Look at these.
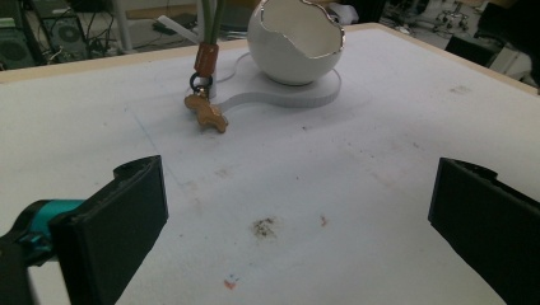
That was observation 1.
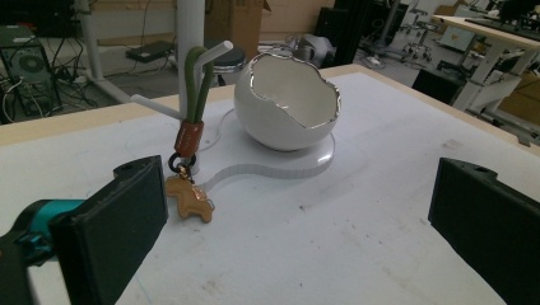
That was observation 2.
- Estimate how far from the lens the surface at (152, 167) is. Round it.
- 0.08 m.
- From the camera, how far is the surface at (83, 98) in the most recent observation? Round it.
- 1.55 m.
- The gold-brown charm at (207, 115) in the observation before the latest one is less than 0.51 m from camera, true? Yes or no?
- Yes.
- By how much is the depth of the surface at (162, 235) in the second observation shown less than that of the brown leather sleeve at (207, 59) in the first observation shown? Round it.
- 0.05 m.
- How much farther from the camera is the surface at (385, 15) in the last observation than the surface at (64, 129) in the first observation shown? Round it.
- 3.29 m.
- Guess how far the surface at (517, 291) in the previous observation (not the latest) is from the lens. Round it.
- 0.06 m.
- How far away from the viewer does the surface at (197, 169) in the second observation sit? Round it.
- 0.30 m.
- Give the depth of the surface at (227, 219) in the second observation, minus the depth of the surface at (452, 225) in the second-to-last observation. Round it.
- 0.20 m.
